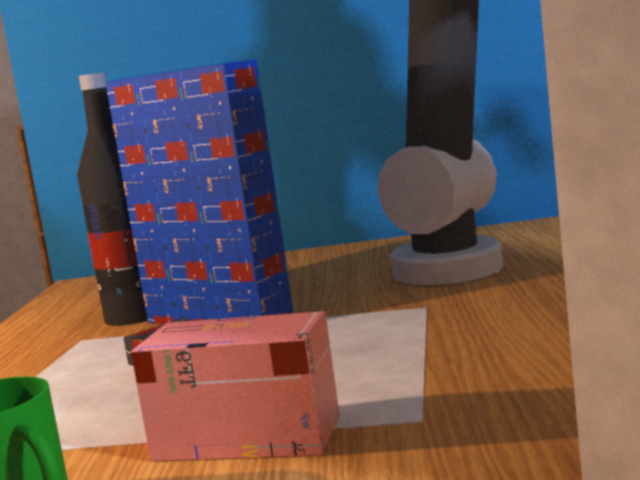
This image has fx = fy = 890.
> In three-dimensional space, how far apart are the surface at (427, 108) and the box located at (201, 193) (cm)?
Somewhere around 28.2cm.
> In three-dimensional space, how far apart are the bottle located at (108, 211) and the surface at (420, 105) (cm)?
Somewhere around 38.8cm.
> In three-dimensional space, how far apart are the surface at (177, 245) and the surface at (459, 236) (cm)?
Somewhere around 33.5cm.
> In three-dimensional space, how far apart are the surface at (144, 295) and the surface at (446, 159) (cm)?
Somewhere around 39.2cm.
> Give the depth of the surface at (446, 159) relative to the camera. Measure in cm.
That's 103.8cm.
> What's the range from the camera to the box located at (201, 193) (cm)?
97.6cm from the camera.
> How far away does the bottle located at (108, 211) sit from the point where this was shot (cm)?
Estimated at 105.7cm.
